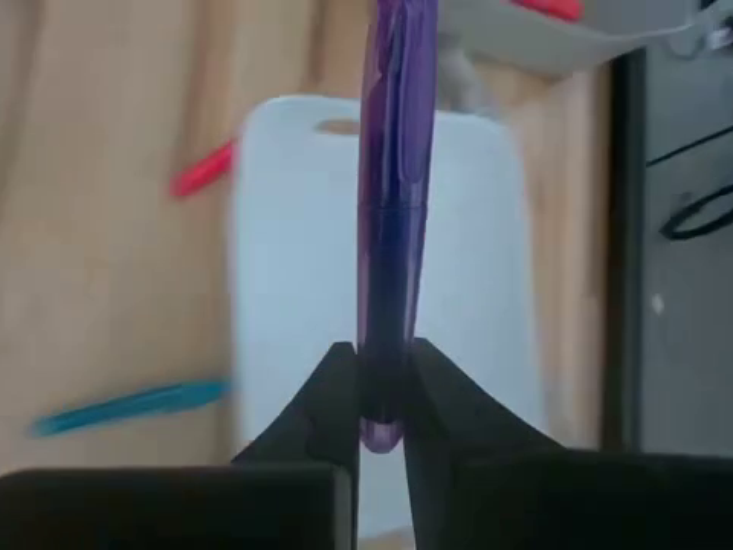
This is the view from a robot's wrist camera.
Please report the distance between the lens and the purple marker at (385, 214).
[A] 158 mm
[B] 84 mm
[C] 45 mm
[B]
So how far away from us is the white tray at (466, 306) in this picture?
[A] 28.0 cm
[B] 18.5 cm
[A]
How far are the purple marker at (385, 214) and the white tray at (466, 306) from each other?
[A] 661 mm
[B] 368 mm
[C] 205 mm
[C]
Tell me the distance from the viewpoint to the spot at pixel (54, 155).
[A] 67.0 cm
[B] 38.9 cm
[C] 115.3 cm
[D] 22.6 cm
[D]
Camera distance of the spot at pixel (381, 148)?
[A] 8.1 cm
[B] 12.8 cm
[A]
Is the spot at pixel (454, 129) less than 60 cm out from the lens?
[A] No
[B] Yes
[B]
